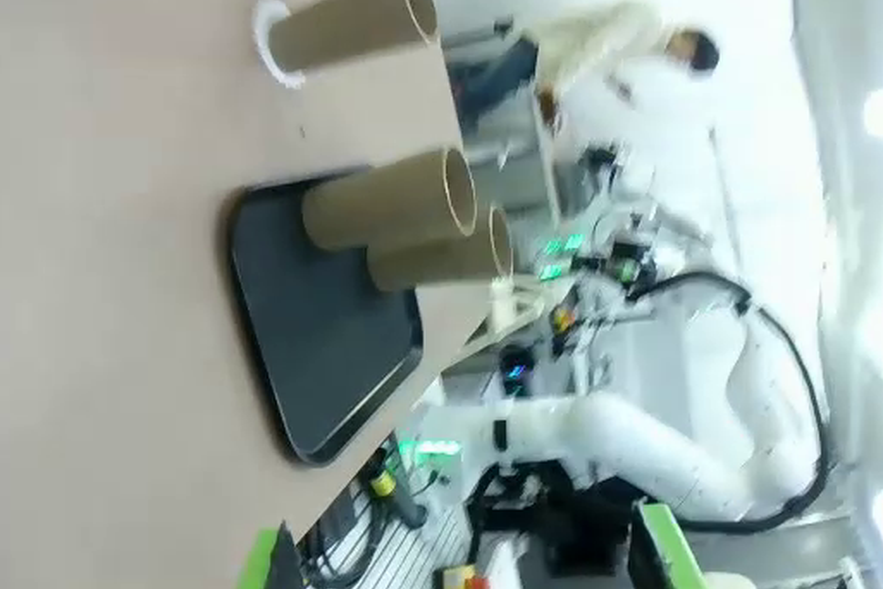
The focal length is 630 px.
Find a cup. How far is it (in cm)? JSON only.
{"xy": [412, 200], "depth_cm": 54.7}
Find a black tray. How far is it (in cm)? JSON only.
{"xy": [334, 345], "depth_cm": 62.7}
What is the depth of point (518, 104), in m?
2.708
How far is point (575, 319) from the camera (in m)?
2.735
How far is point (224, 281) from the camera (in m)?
0.479
